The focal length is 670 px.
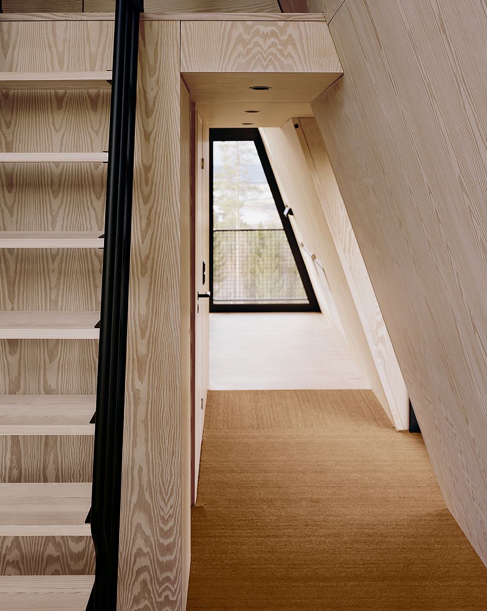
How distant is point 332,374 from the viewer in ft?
21.8

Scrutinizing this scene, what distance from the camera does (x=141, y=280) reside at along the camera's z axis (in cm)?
240

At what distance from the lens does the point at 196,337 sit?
3912 millimetres

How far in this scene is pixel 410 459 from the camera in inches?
173

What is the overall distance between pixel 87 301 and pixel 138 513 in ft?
2.61

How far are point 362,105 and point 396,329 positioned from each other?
1131mm

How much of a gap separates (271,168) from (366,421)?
4.90 metres

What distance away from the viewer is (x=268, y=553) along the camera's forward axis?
124 inches

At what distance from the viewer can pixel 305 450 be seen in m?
4.58

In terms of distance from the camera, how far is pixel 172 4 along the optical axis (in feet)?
15.7

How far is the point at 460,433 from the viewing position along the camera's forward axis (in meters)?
2.54

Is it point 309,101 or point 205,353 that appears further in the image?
point 205,353

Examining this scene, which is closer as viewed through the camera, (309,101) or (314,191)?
(309,101)

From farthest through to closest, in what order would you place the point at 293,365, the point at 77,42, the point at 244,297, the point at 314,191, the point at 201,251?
the point at 244,297 > the point at 293,365 > the point at 314,191 > the point at 201,251 > the point at 77,42

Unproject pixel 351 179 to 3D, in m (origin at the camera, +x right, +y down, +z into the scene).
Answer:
(0.46, -0.53, 2.91)

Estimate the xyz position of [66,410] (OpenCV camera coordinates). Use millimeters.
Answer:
(-553, 328, 2070)

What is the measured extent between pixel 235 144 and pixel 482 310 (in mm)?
7957

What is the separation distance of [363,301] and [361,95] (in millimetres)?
2788

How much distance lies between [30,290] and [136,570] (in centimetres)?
110

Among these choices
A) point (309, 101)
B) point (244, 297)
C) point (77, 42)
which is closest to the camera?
point (77, 42)

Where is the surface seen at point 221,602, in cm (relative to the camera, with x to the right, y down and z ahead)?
(-9, 125, 274)

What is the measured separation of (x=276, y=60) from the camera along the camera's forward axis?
2.44 meters

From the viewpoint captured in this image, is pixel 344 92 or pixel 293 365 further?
pixel 293 365
